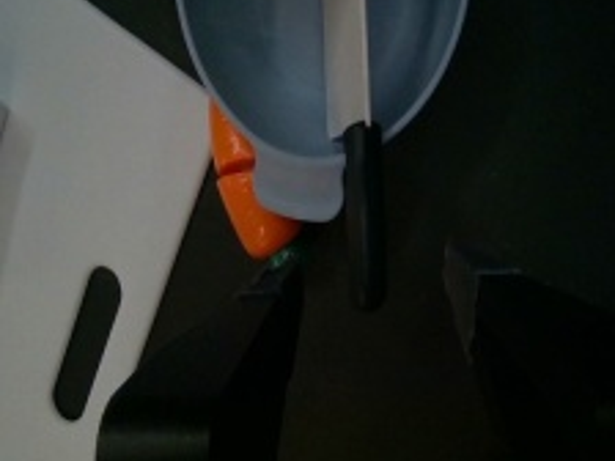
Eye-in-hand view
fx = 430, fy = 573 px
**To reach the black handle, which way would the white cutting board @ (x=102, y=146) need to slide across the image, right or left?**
Right

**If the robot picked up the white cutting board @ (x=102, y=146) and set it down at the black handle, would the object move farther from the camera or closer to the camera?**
Closer

